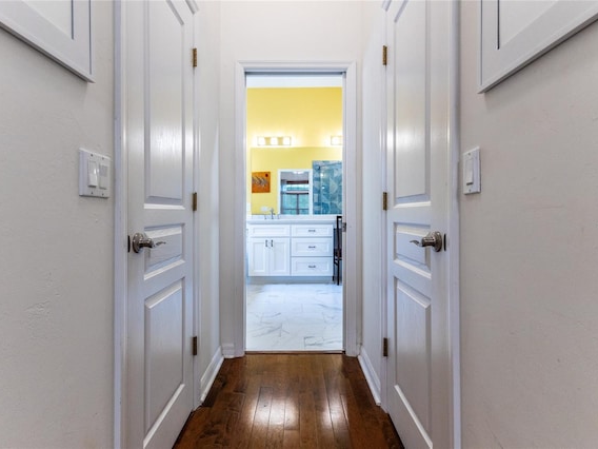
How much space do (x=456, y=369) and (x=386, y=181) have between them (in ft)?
3.11

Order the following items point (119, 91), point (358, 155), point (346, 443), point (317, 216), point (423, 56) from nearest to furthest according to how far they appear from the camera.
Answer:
point (119, 91), point (423, 56), point (346, 443), point (358, 155), point (317, 216)

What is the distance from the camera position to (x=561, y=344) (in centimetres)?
60

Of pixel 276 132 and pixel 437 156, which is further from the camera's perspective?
pixel 276 132

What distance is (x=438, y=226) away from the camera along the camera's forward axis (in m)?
1.10

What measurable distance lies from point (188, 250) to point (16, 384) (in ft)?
3.22

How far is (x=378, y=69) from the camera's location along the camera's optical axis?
5.92 ft

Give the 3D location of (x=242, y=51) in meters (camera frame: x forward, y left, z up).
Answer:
(2.35, 0.39, 1.21)

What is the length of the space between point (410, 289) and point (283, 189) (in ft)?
13.2

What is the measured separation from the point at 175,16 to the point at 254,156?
3790 millimetres

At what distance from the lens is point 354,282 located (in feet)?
7.74

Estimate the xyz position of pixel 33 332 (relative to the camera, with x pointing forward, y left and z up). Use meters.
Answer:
(0.69, 0.54, -0.22)

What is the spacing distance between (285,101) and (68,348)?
15.9 ft

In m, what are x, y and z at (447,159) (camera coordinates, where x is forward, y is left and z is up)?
(1.03, -0.46, 0.20)

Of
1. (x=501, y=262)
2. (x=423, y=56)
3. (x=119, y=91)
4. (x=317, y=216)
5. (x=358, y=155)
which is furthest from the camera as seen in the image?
(x=317, y=216)

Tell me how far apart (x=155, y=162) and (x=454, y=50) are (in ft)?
3.50

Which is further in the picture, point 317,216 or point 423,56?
point 317,216

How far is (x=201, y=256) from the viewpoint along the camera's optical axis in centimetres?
184

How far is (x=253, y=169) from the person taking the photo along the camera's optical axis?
5.25 metres

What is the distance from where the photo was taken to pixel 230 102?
2327 millimetres

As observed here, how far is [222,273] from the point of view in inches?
91.4

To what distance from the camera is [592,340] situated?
534mm

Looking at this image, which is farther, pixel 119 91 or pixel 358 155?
pixel 358 155
